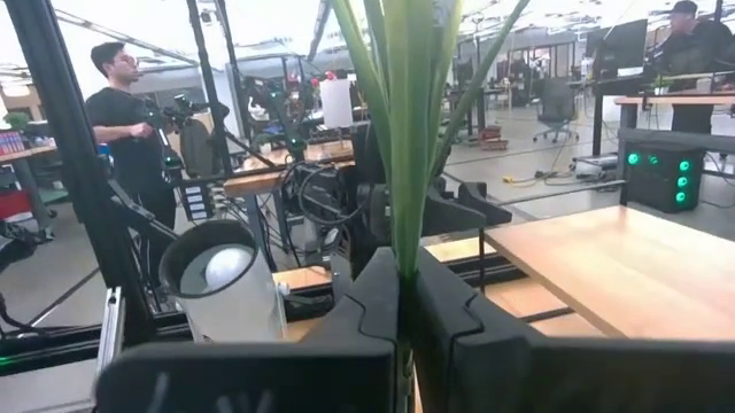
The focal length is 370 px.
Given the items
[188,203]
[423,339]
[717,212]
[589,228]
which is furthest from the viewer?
[717,212]

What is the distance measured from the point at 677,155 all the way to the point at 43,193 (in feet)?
18.138

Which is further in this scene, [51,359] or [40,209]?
[40,209]

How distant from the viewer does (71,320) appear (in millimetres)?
2187

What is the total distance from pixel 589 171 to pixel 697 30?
1314 mm

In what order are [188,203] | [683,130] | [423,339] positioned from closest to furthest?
[423,339], [188,203], [683,130]

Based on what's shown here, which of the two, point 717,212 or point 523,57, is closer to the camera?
point 717,212

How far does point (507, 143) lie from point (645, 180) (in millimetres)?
2027

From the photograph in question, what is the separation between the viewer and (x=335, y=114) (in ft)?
6.476

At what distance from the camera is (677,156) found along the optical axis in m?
2.610

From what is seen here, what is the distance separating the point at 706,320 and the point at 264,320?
0.398 m

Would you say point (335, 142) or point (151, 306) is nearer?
point (151, 306)

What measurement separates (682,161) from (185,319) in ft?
10.631

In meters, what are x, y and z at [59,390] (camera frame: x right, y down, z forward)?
(-0.402, 0.245, 0.479)

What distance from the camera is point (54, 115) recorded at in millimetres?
454

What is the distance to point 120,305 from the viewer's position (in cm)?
51.1

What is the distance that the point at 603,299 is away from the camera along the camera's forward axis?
28.8 centimetres

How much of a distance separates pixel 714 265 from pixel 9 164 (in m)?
4.787

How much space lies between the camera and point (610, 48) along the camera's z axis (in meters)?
3.366

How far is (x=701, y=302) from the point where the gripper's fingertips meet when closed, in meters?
0.293

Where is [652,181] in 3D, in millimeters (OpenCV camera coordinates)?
(2192, -172, 2785)

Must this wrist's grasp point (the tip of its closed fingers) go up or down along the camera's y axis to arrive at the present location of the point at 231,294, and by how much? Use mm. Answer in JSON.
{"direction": "down", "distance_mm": 73}

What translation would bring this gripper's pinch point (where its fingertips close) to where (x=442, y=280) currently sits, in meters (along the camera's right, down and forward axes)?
(0.006, -0.002, -0.028)

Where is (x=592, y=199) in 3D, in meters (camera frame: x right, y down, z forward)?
(1.899, -0.045, 3.072)

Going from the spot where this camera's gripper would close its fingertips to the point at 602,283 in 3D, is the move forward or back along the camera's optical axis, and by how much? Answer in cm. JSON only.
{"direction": "forward", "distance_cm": 20.0}

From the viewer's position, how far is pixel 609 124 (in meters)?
3.703

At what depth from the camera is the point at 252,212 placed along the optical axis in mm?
1757
